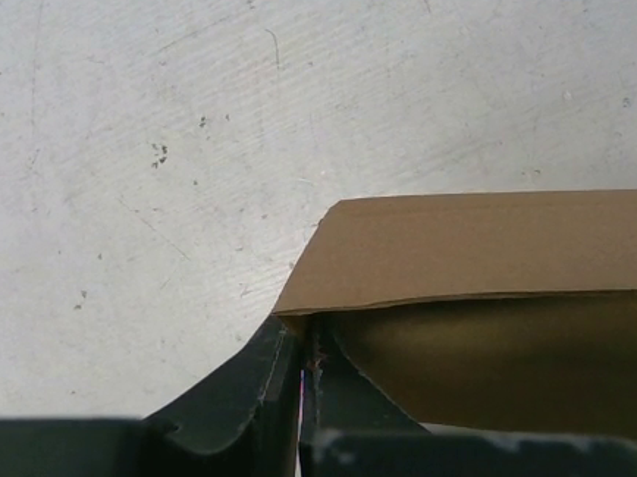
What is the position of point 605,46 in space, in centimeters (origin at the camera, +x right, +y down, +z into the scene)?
(11.1, -7.5, 22.3)

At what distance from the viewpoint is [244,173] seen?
0.26 m

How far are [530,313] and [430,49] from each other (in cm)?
11.8

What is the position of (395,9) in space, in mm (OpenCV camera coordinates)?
(33, -97, 248)

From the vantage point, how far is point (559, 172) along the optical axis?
223 mm

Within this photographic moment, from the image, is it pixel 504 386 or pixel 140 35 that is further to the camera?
pixel 140 35

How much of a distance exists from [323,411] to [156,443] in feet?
0.15

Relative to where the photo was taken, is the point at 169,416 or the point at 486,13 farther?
the point at 486,13

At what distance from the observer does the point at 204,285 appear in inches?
10.17

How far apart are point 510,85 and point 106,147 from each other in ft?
0.61

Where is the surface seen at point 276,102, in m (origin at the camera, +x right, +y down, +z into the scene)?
(-0.018, -0.060, 0.258)

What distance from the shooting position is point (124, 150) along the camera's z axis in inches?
10.88

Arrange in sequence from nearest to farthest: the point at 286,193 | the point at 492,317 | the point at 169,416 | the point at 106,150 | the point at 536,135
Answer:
the point at 169,416 < the point at 492,317 < the point at 536,135 < the point at 286,193 < the point at 106,150

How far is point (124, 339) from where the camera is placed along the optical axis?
26.6 cm

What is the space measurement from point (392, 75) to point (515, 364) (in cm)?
12.7

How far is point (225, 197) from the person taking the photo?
260mm

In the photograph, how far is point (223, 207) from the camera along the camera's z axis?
0.851 ft

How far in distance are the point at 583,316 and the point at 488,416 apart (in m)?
0.05

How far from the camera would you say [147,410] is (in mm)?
260

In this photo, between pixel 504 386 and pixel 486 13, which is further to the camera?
pixel 486 13

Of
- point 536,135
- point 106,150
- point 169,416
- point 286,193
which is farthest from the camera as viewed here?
point 106,150

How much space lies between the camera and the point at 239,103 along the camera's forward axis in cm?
26.2

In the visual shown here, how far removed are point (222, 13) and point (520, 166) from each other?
0.15 m
